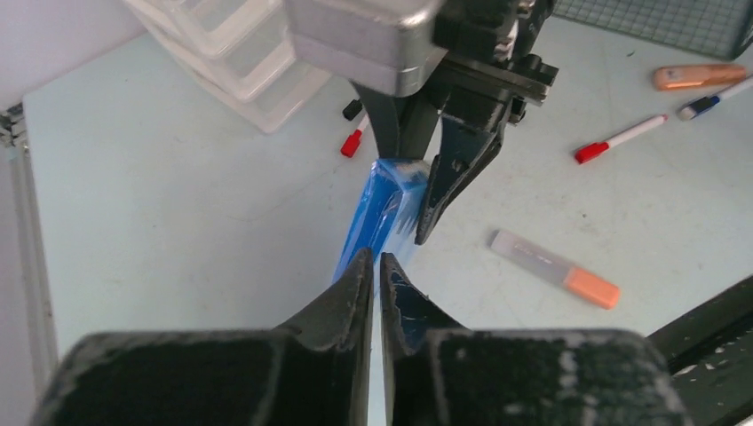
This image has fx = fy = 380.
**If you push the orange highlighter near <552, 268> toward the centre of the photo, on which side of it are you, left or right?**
right

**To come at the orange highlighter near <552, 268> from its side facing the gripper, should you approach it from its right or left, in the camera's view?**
left

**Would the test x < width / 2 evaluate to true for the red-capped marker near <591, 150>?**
no

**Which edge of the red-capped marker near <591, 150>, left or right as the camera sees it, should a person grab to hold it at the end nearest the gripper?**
left

